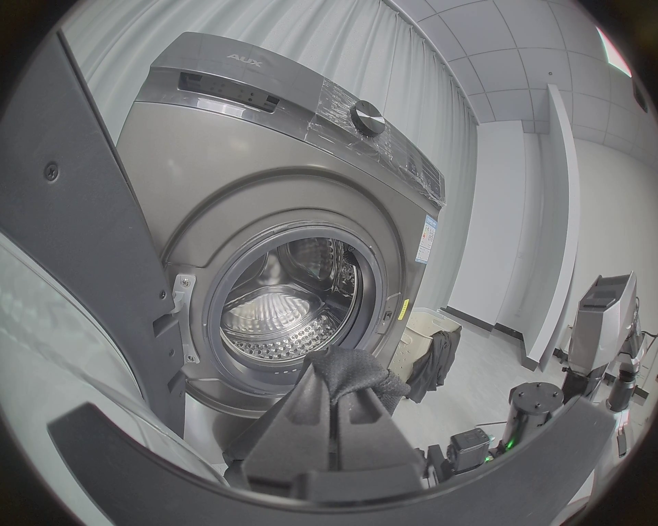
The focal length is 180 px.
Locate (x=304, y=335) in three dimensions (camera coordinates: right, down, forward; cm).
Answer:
(-6.7, 20.3, 47.3)

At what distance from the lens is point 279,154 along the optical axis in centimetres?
18.8

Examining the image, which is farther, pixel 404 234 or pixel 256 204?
pixel 404 234

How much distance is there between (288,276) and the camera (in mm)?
556

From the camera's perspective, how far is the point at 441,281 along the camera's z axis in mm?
1815

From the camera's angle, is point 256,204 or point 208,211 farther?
point 256,204

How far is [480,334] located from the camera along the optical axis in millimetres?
1594

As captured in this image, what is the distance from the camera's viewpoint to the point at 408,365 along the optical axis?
0.605 m

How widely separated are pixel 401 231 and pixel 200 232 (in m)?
0.334

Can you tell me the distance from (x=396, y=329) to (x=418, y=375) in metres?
0.318

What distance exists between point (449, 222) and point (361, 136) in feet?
5.926

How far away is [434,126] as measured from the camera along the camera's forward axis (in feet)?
3.805

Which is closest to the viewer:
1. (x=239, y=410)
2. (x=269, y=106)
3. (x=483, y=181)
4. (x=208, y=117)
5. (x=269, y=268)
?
(x=208, y=117)

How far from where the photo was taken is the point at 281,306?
57.3 cm

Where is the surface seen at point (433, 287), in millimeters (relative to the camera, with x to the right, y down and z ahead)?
(1120, 265, 1736)

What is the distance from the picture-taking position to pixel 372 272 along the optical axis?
1.076 feet

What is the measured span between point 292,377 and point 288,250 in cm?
34.8

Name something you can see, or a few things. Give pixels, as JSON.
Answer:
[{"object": "cloth", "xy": [353, 374]}]
